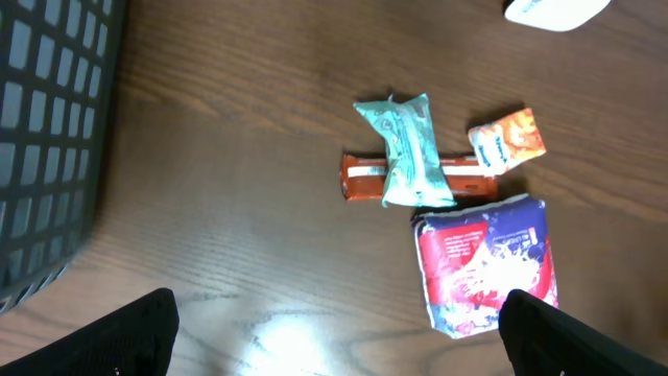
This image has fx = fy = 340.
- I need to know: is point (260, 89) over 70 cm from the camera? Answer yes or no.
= no
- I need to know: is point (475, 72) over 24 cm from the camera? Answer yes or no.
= yes
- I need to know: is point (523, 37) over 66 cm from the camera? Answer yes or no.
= no
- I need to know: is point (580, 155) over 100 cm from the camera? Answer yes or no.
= no
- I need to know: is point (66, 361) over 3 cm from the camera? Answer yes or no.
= yes
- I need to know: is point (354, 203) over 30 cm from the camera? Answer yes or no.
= yes
